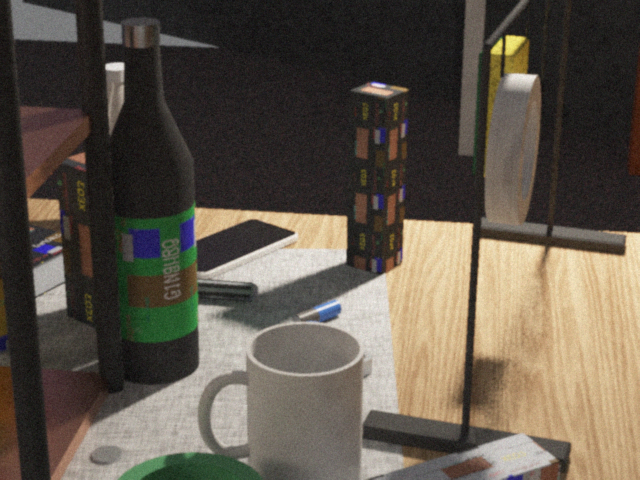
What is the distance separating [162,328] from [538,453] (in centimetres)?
33.4

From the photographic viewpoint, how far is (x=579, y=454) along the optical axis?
1.00m

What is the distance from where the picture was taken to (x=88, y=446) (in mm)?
1002

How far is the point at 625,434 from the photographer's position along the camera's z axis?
3.367 ft

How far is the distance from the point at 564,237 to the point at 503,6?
3333mm

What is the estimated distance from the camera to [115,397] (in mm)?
1074

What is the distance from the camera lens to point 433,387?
1.09m

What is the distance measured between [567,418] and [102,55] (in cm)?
46.7

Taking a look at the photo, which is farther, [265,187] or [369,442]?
[265,187]

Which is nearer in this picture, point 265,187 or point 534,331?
point 534,331

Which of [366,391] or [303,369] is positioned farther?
[366,391]

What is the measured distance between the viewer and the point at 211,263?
1313 mm

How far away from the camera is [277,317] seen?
3.992 ft

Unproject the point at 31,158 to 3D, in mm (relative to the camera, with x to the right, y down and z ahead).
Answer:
(-198, -56, 888)

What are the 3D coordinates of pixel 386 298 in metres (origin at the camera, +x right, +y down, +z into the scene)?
(0.064, 0.057, 1.258)

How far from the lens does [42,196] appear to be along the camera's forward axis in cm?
387.4

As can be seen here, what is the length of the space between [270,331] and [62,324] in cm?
31.5
